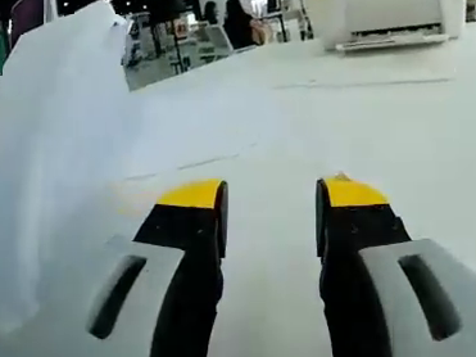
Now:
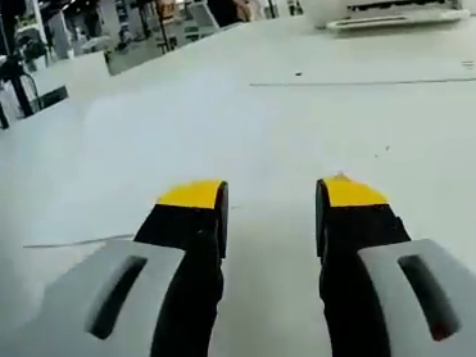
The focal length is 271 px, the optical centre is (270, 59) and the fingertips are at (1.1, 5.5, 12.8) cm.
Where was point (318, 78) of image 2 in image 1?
[327, 84]
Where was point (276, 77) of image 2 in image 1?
[286, 89]
